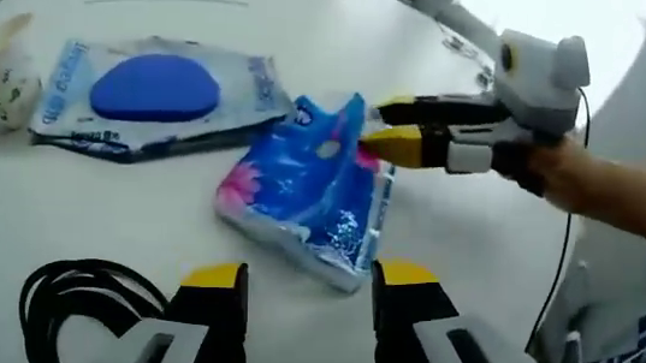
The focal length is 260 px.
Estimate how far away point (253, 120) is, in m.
0.18
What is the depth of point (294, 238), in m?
0.12
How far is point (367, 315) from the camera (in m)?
0.14
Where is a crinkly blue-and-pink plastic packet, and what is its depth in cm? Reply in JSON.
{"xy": [307, 202], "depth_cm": 14.7}
